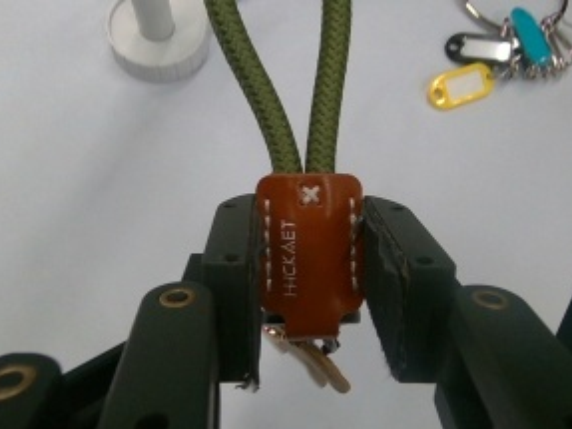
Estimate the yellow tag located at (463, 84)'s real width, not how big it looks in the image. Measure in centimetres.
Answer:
2.1 centimetres
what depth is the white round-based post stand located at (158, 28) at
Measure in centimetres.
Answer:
24.5 centimetres
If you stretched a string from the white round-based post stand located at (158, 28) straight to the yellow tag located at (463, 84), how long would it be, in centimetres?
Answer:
19.0 centimetres
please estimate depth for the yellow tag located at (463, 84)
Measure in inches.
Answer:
10.8 inches
